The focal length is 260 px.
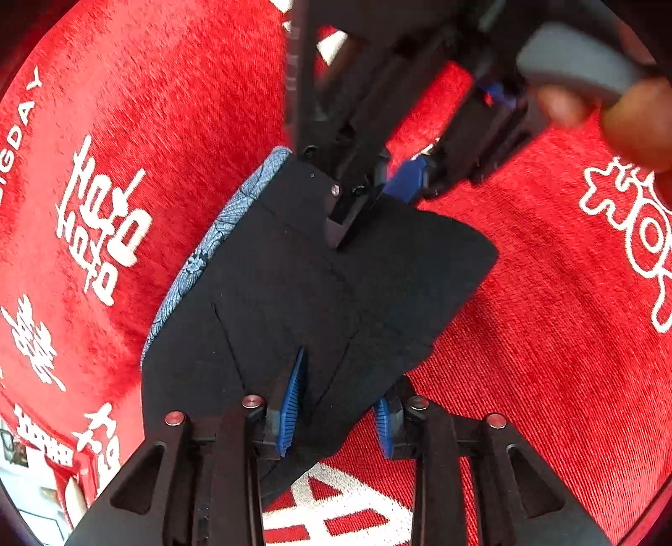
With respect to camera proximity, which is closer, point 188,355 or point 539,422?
point 539,422

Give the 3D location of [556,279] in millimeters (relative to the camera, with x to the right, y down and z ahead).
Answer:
(139, -4, 119)

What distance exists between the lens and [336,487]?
13.0 centimetres

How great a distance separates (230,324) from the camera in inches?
6.98

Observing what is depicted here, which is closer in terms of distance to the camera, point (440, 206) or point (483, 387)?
point (483, 387)

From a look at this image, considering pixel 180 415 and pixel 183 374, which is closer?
pixel 180 415

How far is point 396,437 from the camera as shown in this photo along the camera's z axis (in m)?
0.07

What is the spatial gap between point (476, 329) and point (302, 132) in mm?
138

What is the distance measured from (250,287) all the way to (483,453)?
0.17 metres

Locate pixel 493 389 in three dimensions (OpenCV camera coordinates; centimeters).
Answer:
(8.8, 5.9, 11.8)

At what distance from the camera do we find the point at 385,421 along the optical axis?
77 millimetres

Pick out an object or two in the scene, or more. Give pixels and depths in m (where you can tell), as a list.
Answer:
- red printed cloth (546, 336): 0.112 m
- black pants (318, 294)

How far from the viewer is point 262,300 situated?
0.17m

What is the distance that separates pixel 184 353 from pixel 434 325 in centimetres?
19.9

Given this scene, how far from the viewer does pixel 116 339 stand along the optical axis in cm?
30.0

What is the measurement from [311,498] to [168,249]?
32.3cm

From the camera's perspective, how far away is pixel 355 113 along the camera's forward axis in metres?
0.06

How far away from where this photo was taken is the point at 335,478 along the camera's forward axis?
0.441 ft
